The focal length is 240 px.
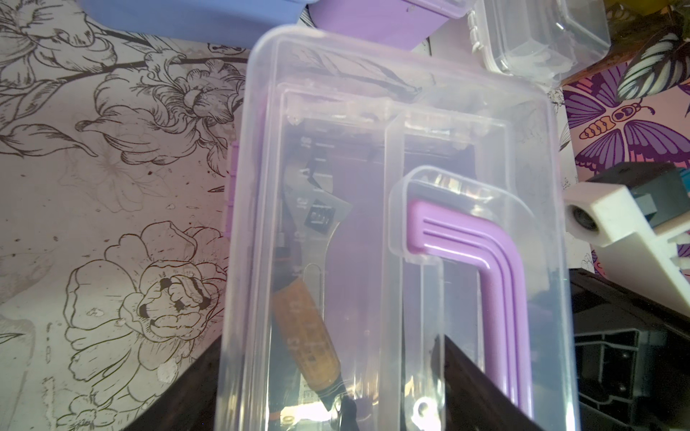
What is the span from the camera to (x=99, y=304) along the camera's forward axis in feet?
0.480

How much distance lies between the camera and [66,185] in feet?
0.473

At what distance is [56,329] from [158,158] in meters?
0.109

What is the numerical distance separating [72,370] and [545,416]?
0.258 meters

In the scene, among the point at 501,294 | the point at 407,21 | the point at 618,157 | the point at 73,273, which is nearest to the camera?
the point at 501,294

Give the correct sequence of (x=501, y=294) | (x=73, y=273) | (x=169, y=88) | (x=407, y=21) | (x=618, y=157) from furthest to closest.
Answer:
(x=618, y=157), (x=407, y=21), (x=169, y=88), (x=73, y=273), (x=501, y=294)

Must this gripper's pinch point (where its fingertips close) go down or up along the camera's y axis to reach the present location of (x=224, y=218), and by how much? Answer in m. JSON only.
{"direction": "up", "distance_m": 0.046}

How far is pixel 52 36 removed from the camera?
146 millimetres

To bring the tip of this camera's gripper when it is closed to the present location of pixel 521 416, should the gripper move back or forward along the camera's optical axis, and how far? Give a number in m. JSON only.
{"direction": "back", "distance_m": 0.036}

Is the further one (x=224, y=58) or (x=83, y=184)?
(x=224, y=58)

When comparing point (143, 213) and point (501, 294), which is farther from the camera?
point (143, 213)

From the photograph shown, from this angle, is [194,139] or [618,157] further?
[618,157]

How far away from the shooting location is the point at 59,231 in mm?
141

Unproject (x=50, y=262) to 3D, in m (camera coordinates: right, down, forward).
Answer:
(-0.164, 0.027, 0.138)

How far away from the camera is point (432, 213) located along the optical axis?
9.2cm

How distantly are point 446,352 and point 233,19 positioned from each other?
0.721 ft

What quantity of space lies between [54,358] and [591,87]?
870 mm

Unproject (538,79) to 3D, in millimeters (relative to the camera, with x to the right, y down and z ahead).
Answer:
(240, -146, 285)

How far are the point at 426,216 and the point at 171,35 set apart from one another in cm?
20.9

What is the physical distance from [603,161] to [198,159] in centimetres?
75.6

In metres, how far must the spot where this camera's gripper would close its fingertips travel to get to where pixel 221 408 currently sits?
0.042

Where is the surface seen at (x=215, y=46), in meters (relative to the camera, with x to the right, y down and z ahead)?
(-0.094, -0.121, 0.189)

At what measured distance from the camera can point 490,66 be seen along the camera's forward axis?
0.252 m

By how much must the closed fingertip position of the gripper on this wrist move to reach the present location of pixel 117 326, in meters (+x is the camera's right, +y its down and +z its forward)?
(-0.135, 0.016, 0.054)

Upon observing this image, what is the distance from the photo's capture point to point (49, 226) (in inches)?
5.49

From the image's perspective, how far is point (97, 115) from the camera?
153 mm

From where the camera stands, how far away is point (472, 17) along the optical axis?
0.830 ft
